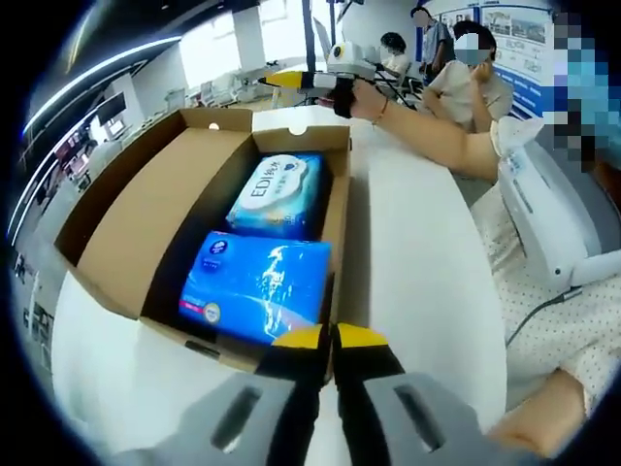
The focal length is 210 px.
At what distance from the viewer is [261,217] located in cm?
21.4

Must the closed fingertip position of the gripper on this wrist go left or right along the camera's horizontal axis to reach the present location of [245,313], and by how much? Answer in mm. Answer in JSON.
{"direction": "left", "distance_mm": 59}

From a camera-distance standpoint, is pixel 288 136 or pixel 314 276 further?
pixel 288 136

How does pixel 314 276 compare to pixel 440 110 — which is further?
pixel 440 110

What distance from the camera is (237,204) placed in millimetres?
227

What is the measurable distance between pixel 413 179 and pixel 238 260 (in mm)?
306

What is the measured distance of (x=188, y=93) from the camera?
8.123 ft

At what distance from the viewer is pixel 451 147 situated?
0.316 m

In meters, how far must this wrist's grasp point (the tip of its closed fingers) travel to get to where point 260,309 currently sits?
0.050

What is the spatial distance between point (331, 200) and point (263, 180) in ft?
0.330

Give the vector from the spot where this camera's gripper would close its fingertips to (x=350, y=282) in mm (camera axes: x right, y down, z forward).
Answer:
(31, 0, 94)

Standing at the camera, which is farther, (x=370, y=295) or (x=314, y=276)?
(x=370, y=295)

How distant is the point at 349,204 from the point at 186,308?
0.803 ft

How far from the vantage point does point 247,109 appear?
24.9 centimetres

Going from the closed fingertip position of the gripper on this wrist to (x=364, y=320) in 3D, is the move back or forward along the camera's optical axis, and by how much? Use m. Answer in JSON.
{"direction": "forward", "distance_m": 0.066}

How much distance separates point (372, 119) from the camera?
322 mm

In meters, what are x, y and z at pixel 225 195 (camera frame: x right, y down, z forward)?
(-0.125, -0.051, 0.232)

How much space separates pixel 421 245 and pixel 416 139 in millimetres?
222

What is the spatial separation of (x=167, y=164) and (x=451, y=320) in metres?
0.407

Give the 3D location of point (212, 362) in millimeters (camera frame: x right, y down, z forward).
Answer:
(-118, 134, 160)

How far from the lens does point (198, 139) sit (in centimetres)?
24.9

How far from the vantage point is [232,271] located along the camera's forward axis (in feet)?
0.533

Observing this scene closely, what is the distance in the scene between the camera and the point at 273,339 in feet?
0.430

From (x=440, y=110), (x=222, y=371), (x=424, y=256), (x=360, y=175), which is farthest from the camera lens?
(x=440, y=110)

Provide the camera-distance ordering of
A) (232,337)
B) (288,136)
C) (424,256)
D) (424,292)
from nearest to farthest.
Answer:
(232,337), (424,292), (424,256), (288,136)

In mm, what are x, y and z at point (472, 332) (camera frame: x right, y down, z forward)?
(165, 108, 164)

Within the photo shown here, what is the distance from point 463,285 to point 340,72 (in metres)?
0.356
